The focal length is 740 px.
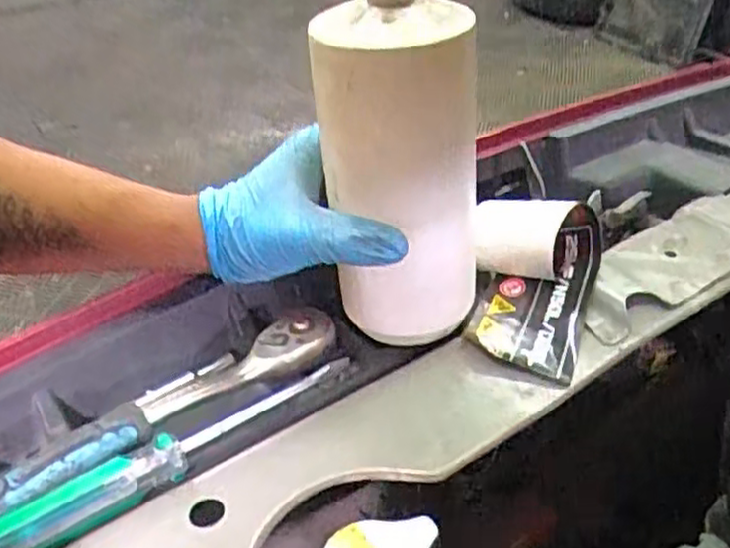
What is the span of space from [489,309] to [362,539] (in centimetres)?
18.4

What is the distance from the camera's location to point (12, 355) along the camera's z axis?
1.341 ft

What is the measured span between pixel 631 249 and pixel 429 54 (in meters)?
0.242

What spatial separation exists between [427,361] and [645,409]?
0.707 feet

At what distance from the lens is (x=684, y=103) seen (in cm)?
68.1

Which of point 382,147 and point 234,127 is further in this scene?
point 234,127

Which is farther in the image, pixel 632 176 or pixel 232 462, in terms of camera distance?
pixel 632 176

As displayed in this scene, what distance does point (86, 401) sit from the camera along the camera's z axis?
1.341 ft

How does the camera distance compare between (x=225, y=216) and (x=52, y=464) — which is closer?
(x=52, y=464)

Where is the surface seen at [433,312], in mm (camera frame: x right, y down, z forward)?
(38, 21, 412)

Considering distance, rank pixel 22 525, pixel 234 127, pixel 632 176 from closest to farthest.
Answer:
pixel 22 525 < pixel 632 176 < pixel 234 127

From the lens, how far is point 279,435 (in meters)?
0.376

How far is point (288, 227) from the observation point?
1.295ft

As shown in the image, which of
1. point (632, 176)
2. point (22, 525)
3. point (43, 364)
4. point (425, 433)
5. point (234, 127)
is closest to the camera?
point (22, 525)

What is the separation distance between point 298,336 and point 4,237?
15.9cm

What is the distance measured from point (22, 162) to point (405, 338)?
0.229 meters

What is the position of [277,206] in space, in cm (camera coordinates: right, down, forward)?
(-4.7, -3.7, 40.4)

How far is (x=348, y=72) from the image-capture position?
1.144 ft

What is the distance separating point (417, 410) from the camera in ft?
1.262

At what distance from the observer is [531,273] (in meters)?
0.464

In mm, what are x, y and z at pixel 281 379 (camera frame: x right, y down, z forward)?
(-45, 57, 407)

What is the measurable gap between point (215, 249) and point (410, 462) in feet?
0.529

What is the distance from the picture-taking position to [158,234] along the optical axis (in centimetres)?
41.4
